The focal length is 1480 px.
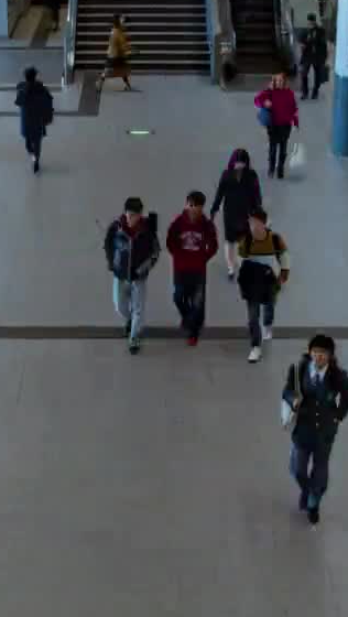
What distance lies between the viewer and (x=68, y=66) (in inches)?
1047

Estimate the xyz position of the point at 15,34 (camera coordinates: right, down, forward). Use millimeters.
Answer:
(-3496, -6028, 33152)

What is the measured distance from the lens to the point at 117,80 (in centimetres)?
2669

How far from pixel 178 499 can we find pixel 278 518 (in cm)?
69

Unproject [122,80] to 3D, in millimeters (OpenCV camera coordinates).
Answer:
(-910, -4006, 26521)

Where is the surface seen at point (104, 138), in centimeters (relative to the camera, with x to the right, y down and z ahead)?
(-100, -242, 2137)

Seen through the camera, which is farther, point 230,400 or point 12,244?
point 12,244

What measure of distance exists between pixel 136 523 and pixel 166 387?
8.03ft

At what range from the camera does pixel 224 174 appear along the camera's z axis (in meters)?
13.5

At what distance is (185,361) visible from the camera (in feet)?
39.3

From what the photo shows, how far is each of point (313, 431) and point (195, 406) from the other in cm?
245

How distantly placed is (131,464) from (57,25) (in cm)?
2632

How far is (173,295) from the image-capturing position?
42.7 feet

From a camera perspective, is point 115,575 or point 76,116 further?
point 76,116

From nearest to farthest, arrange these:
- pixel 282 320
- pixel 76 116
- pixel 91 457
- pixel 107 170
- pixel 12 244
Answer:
1. pixel 91 457
2. pixel 282 320
3. pixel 12 244
4. pixel 107 170
5. pixel 76 116

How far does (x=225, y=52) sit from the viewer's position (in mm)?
26564

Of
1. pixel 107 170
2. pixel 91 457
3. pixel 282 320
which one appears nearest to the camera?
pixel 91 457

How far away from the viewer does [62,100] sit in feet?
80.9

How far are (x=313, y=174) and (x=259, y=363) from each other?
7.40 meters

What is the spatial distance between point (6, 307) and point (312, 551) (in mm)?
5377

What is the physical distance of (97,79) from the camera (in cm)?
2657

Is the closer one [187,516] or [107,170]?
[187,516]

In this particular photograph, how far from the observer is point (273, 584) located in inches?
326
